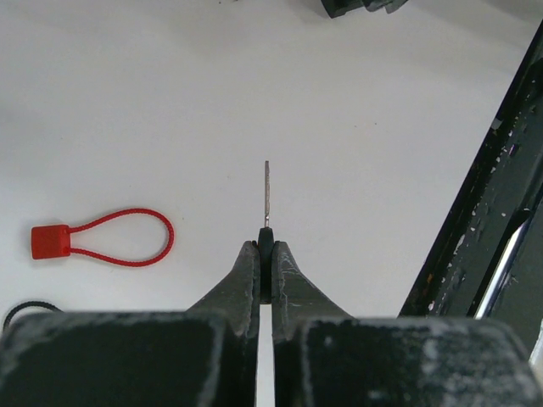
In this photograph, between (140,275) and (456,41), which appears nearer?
(140,275)

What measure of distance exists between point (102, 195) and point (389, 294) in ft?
1.069

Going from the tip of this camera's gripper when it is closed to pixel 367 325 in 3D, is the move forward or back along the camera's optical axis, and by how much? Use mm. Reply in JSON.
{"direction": "back", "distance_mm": 115}

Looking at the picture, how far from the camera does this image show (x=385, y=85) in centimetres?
40.7

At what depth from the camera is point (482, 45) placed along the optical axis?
0.413 metres

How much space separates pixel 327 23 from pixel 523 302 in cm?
37.4

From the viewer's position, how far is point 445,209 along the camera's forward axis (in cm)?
39.8

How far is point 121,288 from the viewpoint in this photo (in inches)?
15.11

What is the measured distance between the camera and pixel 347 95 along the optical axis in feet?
1.329

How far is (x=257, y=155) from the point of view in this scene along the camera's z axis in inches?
15.66

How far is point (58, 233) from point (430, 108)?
41.9 cm

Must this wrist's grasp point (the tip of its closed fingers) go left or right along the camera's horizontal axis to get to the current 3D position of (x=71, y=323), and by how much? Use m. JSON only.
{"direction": "left", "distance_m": 0.017}

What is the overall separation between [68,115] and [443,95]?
1.365 feet

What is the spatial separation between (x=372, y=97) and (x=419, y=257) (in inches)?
7.23

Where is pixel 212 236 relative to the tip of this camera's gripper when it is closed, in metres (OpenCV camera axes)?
(-0.061, 0.017, 0.241)

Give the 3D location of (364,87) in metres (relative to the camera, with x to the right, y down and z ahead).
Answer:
(0.104, -0.129, 0.406)

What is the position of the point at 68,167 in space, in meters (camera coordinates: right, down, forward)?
(-0.219, -0.039, 0.392)

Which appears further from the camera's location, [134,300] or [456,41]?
[456,41]

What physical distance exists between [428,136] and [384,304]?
7.53 inches

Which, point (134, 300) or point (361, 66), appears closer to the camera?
point (134, 300)

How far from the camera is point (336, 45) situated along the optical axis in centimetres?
40.9

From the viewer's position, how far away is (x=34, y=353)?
32mm

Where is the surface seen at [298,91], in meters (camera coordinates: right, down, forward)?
(0.030, -0.125, 0.404)

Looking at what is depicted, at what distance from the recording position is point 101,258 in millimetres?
380

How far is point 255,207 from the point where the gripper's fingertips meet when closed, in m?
0.245
